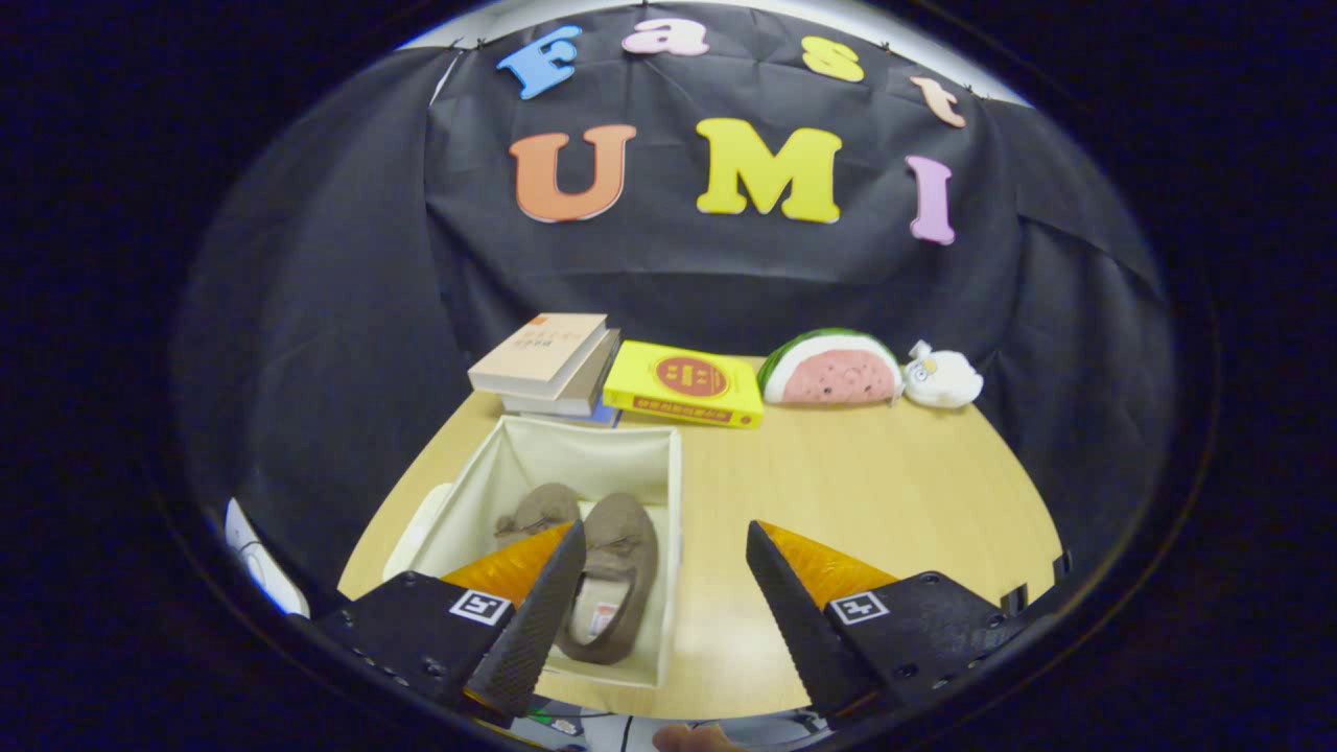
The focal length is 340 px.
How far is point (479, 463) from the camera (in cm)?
26.2
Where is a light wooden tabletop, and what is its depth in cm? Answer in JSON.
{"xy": [887, 492], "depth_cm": 40.5}
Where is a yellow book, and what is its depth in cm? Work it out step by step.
Location: (685, 384)
Edges: (610, 372), (760, 398)
Span in pixels = sqrt((760 - 610)^2 + (398 - 372)^2) = 152 px
Actual span: about 25.7 cm
Depth = focal length * actual span / span in pixels = 340 * 25.7 / 152 = 57.5 cm
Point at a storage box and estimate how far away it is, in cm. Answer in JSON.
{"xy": [569, 445], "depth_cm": 31.3}
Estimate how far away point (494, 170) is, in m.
0.632
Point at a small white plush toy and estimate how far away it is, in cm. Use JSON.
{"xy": [944, 378], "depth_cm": 53.4}
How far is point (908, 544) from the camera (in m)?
0.314
